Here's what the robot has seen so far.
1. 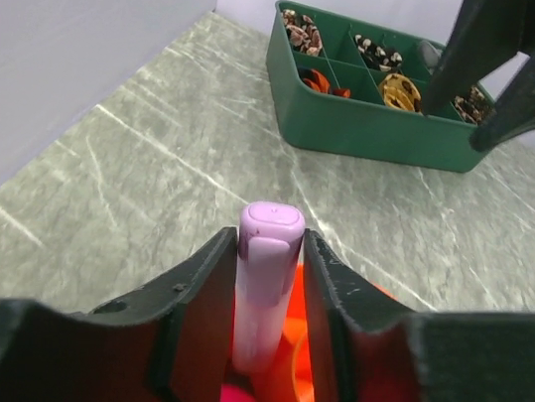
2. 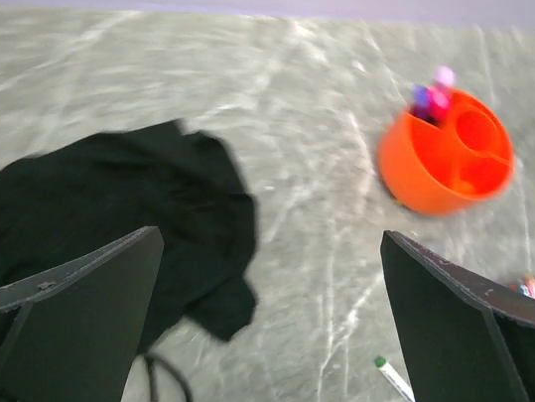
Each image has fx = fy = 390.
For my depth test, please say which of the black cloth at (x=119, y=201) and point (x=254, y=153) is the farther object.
Point (x=254, y=153).
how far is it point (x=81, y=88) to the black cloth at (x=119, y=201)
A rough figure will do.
7 in.
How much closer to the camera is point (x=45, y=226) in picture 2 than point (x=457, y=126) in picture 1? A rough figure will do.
4 in.
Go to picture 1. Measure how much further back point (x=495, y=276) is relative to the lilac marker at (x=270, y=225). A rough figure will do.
11 in.
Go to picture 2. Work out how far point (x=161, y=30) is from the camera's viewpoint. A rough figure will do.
20 in.
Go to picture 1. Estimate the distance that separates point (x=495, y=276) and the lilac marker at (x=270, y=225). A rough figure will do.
15 in.
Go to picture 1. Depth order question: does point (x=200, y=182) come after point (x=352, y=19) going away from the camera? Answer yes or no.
No.
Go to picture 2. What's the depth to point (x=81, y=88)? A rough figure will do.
18 in.
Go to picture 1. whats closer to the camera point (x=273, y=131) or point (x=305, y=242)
Point (x=305, y=242).
